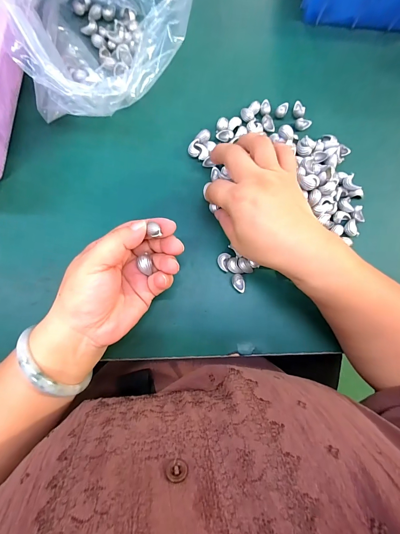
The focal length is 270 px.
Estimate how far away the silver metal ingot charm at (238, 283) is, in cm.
28.7
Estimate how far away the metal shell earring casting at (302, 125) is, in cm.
31.8
